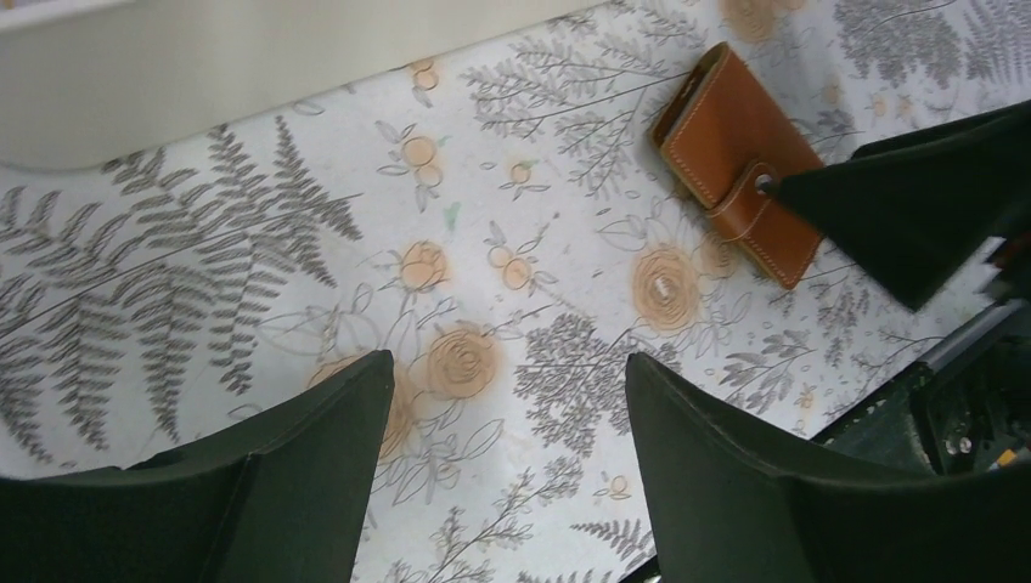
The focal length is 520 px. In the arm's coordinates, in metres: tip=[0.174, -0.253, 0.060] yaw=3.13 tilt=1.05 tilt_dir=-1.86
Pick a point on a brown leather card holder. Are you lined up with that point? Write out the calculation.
Brown leather card holder: pixel (732, 145)
Spot straight below the gripper: (450, 361)
Error right in the picture ≈ 0.127 m
Error up in the picture ≈ 0.100 m
Picture right, in the arm's axes = (cos(yaw), sin(yaw)) = (cos(3.13), sin(3.13)) = (-1.000, 0.012)
Picture up, in the arm's axes = (-sin(yaw), cos(yaw)) = (-0.012, -1.000)
Move = error right × picture right + error up × picture up = 0.127 × (-1.000, 0.012) + 0.100 × (-0.012, -1.000) = (-0.128, -0.098) m
Target = tip + move = (0.174, -0.253) + (-0.128, -0.098) = (0.046, -0.351) m
Length of the move = √((-0.128)² + (-0.098)²) = 0.161 m
Lined up (within 0.02 m)? 0.161 ≥ 0.02, so no
